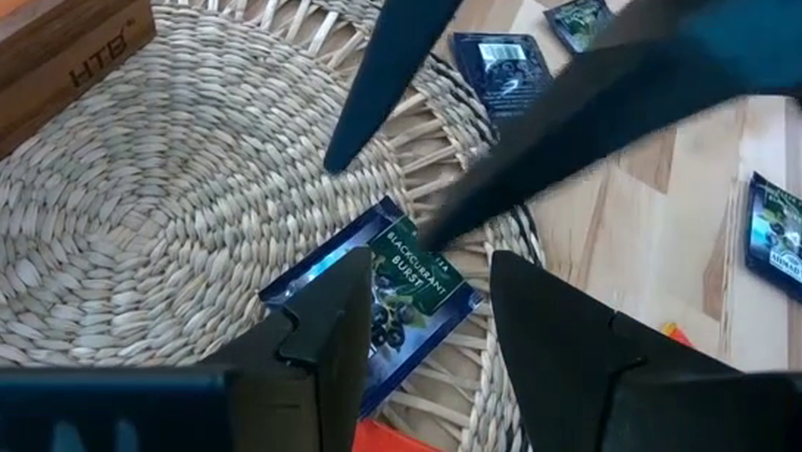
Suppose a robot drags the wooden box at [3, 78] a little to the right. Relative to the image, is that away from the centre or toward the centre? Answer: Toward the centre
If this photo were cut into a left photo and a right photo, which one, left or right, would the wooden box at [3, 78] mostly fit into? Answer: Left
